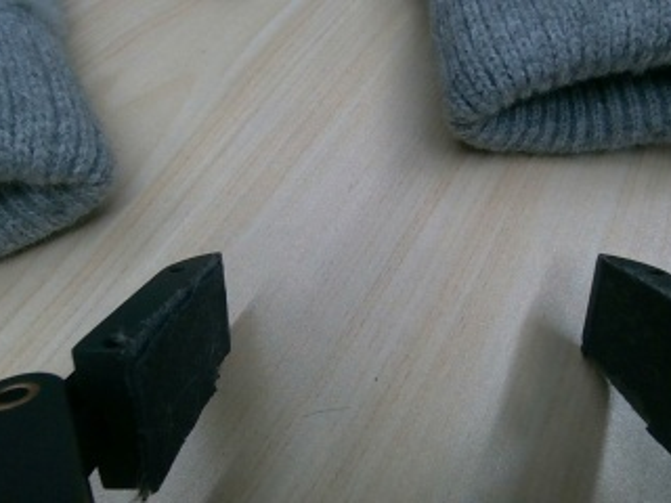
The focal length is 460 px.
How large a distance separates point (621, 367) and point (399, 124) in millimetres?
88

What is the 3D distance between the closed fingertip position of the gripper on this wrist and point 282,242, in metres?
0.033

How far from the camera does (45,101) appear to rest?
4.11 inches

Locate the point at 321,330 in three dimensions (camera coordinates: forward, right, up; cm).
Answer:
(10.7, -0.3, -1.8)

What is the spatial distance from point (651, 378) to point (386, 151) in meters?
0.085

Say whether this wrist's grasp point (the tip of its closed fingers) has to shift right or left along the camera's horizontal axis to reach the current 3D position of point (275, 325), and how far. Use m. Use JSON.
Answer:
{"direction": "left", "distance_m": 0.031}

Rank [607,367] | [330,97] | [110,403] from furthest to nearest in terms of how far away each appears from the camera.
[330,97] → [607,367] → [110,403]

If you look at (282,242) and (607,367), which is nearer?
(607,367)

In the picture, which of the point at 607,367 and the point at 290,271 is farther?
the point at 290,271

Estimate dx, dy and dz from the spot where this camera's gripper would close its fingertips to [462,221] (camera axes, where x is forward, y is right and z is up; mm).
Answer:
(6, 16, 16)

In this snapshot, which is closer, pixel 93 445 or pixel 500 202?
pixel 93 445

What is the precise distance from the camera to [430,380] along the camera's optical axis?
0.100m

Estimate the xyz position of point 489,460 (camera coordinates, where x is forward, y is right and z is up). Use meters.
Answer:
(0.092, 0.032, -0.043)

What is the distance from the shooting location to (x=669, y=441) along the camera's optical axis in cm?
6.9

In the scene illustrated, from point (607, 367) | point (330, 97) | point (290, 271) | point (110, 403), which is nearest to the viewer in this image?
point (110, 403)

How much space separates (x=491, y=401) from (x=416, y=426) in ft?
0.058

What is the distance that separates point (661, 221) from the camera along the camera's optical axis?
115mm

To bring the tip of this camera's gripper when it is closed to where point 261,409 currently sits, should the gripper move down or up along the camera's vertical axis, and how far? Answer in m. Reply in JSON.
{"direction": "down", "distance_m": 0.027}

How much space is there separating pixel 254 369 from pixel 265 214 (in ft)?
0.134

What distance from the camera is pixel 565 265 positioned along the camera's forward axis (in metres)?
0.111

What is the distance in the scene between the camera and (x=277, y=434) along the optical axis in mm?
97

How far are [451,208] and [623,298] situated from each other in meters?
0.052

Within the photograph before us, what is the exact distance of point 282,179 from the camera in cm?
12.7

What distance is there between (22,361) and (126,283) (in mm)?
27

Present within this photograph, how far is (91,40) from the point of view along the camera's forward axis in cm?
15.8

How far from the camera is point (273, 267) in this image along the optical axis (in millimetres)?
115

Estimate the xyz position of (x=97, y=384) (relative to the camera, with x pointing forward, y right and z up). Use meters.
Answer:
(0.061, -0.031, -0.017)
